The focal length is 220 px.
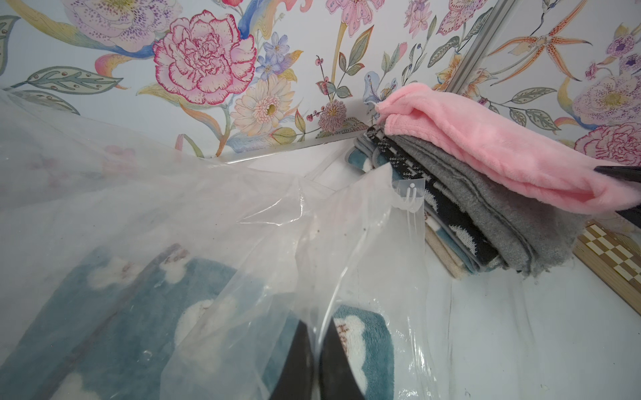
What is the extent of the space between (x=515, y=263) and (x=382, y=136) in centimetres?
27.7

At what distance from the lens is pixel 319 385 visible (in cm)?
6.4

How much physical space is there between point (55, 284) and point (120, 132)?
21.6 cm

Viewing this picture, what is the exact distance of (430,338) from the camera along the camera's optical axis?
308mm

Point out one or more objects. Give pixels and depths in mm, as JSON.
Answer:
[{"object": "black-and-white blanket", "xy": [395, 152], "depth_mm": 423}]

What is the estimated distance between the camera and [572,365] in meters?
0.33

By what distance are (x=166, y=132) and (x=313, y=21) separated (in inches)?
12.69

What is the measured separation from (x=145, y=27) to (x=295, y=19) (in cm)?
22.6

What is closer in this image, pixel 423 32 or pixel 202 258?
pixel 202 258

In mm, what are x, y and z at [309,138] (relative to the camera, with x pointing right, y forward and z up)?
(-20, 586, 137)

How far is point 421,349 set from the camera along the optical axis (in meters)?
0.30

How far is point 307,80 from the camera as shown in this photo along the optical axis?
481 mm

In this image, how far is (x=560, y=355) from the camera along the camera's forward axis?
0.33 metres

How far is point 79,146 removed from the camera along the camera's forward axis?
0.34 m

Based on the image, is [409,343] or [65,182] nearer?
[409,343]

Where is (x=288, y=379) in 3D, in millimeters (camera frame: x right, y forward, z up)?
(-8, 62, -48)

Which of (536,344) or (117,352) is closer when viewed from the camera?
(117,352)

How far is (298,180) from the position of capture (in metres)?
0.45
